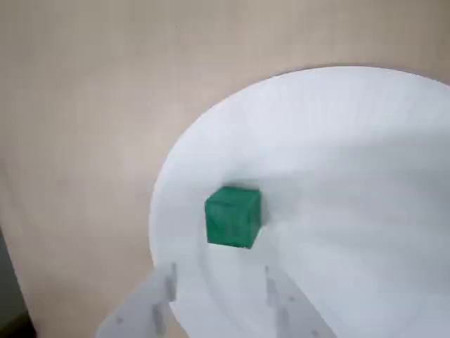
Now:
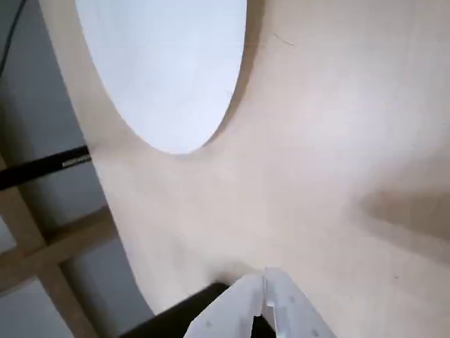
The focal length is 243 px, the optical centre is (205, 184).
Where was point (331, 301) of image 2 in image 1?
out of view
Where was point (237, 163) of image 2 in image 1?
out of view
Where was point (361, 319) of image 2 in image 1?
out of view
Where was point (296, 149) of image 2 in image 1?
out of view
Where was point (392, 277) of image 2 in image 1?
out of view
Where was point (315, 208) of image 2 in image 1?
out of view
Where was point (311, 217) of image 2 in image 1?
out of view
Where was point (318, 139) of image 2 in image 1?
out of view
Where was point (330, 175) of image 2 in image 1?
out of view
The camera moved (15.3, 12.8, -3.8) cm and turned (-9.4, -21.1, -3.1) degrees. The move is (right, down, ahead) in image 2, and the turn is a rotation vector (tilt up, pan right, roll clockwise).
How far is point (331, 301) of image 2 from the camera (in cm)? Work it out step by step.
In image 1: out of view, so can't triangulate
Depth by eye ≈ 13.9 cm
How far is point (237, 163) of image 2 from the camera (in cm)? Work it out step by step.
In image 1: out of view, so can't triangulate
Depth by eye ≈ 14.7 cm
